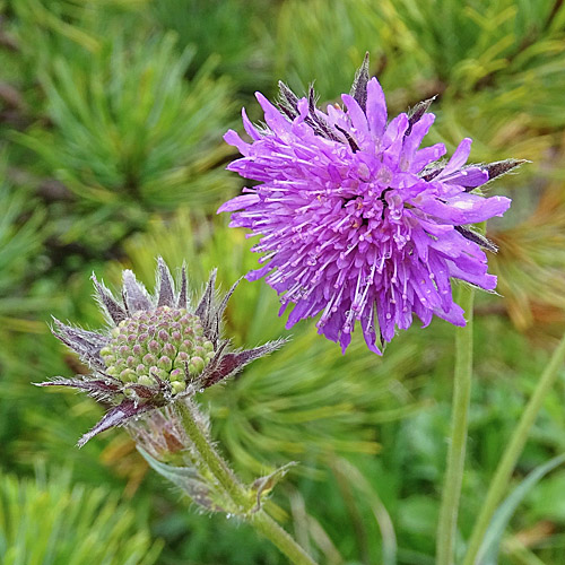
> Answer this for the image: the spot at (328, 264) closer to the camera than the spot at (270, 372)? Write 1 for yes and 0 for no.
1
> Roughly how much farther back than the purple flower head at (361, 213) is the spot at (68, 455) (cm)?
6.2 cm
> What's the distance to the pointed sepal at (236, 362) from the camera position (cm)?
13.7 cm
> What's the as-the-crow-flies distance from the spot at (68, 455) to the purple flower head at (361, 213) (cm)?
8.9 cm
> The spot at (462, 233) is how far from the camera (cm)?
14.0 cm
